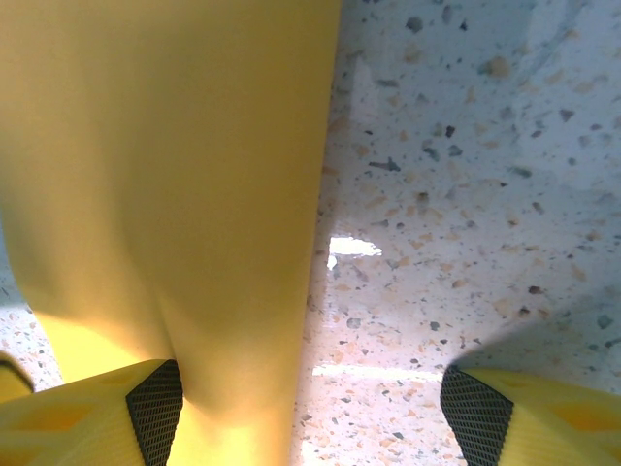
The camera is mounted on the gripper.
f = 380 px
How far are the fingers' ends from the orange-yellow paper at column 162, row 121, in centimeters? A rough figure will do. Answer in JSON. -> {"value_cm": 7}
